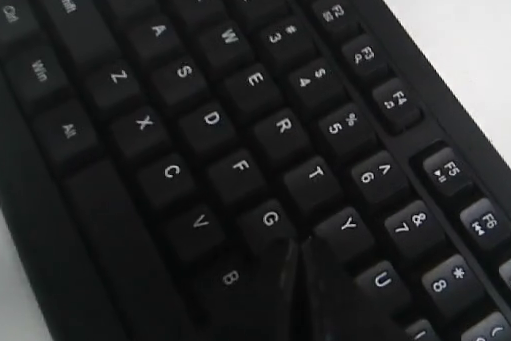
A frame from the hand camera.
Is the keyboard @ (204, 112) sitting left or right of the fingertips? left
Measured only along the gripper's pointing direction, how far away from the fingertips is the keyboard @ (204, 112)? 5.2 centimeters
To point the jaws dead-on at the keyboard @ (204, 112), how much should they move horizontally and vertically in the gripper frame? left 2.9 centimeters, up 3.4 centimeters
